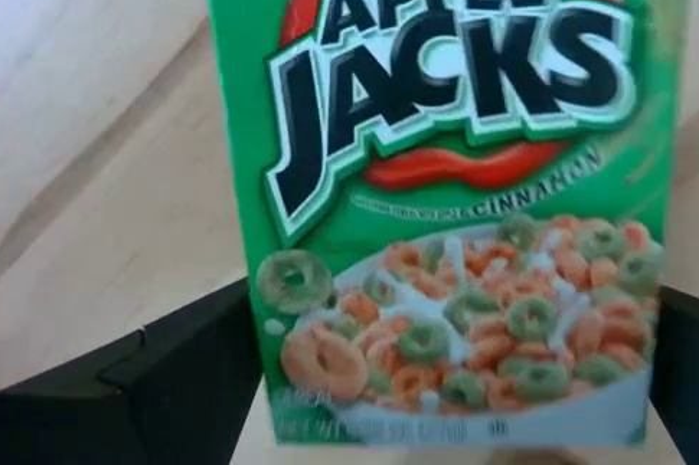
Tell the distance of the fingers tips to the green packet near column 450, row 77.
5.5 cm
